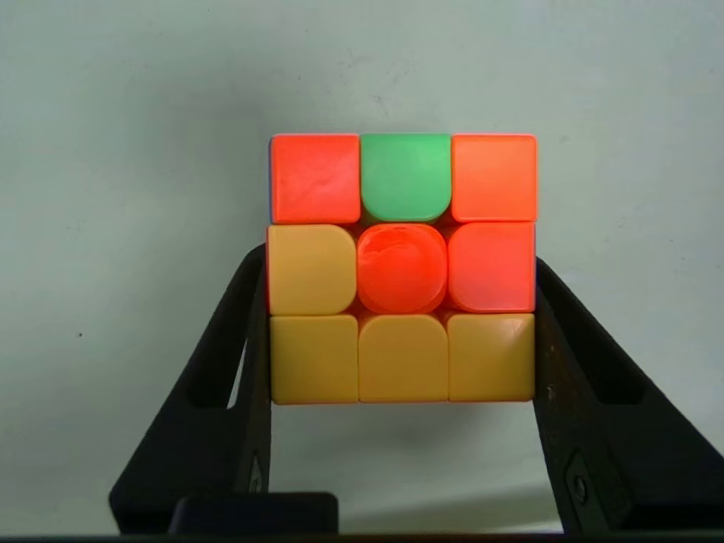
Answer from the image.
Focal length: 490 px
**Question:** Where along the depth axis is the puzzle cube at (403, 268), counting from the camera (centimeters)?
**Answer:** Roughly 11.2 cm.

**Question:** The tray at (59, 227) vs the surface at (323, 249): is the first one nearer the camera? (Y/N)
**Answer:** N

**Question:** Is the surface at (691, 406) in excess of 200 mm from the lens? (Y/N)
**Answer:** N

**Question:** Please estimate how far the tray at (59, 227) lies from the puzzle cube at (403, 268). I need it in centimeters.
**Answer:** Straight line: 13.6 cm.

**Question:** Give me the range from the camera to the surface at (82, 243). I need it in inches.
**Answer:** The surface at (82, 243) sits about 6.8 in away.

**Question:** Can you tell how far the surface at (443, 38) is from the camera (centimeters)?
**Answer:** Maybe 15.5 cm.

